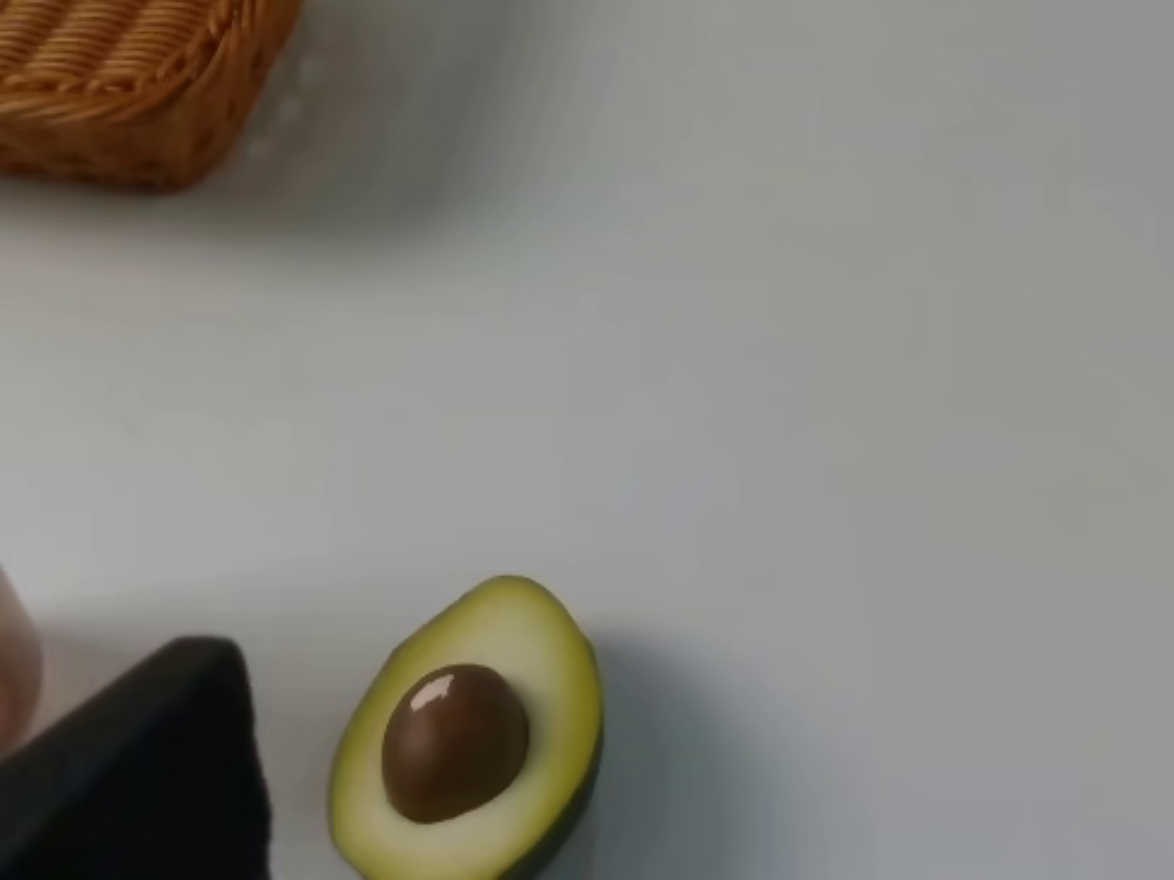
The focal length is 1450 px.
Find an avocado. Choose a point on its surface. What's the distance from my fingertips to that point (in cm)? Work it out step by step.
Where the fingertips would meet: at (824, 683), depth ≈ 12.0 cm
Avocado: at (469, 748), depth ≈ 33.7 cm
Forward = object depth - fingertip depth = 33.7 - 12.0 = 21.7 cm
Right of the fingertips ≈ -7.3 cm
Down from the fingertips ≈ 7.0 cm
Distance = sqrt(forward^2 + right^2 + down^2) = sqrt(21.7^2 + (-7.3)^2 + 7.0^2) = 23.9 cm
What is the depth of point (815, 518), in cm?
43.7
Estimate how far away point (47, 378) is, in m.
0.455
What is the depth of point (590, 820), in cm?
37.5
